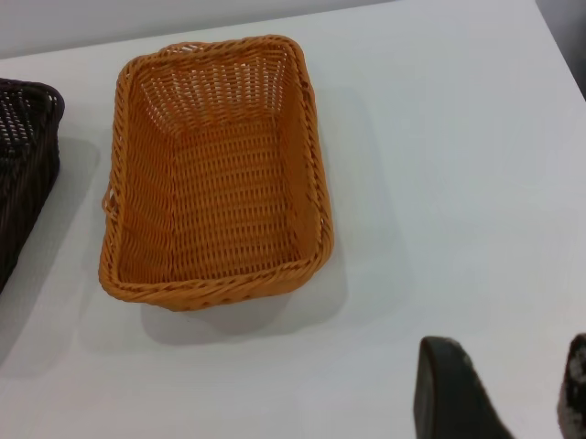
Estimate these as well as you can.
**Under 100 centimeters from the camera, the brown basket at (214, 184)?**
yep

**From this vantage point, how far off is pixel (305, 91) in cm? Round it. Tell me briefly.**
Pixel (305, 91) sits about 55 centimeters away.

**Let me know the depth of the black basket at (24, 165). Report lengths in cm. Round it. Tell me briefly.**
It's 55 centimeters away.

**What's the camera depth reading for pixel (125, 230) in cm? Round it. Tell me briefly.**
Looks like 49 centimeters.

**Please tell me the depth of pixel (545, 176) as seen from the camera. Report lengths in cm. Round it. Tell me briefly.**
54 centimeters from the camera.

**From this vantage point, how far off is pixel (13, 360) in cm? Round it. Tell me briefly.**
It's roughly 51 centimeters from the lens.

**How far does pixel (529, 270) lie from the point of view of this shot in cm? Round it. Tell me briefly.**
That's 49 centimeters.

